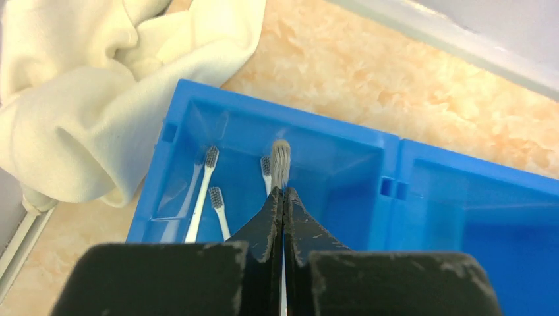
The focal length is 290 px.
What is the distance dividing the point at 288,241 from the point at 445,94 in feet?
1.08

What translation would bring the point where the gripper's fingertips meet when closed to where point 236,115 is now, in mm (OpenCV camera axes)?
(-32, -49, 47)

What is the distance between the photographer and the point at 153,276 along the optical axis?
0.03 m

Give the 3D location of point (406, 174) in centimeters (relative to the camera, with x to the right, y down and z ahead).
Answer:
(8.1, 1.1, 18.7)

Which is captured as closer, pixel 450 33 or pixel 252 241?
pixel 252 241

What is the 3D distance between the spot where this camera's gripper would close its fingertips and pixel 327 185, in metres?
0.15

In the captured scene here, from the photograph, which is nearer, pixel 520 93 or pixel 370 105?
pixel 370 105

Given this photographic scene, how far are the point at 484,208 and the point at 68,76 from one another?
1.200 ft

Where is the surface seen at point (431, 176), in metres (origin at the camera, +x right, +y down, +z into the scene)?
(0.115, 0.014, 0.222)

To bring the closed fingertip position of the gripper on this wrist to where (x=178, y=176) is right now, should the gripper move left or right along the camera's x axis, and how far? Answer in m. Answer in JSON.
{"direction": "left", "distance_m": 0.075}

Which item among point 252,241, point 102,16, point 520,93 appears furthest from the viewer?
point 520,93

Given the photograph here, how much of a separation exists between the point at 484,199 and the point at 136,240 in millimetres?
277

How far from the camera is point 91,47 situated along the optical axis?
0.26m

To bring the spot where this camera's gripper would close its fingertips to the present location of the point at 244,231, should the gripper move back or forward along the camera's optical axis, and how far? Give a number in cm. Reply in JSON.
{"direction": "back", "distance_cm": 5.9}

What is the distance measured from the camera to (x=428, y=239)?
295mm

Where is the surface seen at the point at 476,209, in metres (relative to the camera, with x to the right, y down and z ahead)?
(0.195, 0.052, 0.285)

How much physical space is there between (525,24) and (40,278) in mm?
553

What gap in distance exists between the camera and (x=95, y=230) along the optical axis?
0.26 meters

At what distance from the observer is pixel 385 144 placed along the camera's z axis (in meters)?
0.19

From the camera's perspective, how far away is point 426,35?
1.152 feet

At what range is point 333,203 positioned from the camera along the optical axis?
273 millimetres

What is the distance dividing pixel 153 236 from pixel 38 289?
16.1cm

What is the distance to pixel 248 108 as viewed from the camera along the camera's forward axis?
0.614 feet

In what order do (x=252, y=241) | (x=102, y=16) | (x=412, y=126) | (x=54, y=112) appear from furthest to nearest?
(x=412, y=126) > (x=102, y=16) > (x=54, y=112) > (x=252, y=241)

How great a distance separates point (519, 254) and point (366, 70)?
0.23 meters

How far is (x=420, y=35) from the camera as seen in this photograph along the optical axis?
349 millimetres

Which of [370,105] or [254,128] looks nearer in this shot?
[254,128]
